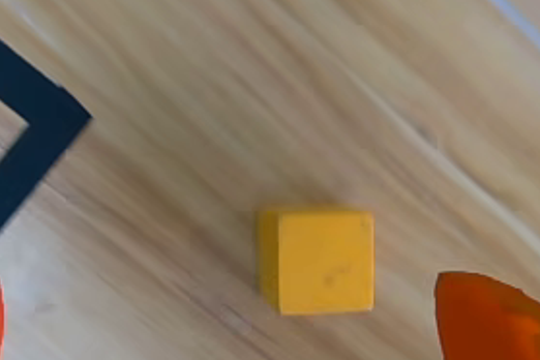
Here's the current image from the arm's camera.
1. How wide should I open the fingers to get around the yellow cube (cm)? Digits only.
4.6
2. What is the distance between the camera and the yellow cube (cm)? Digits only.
30.4
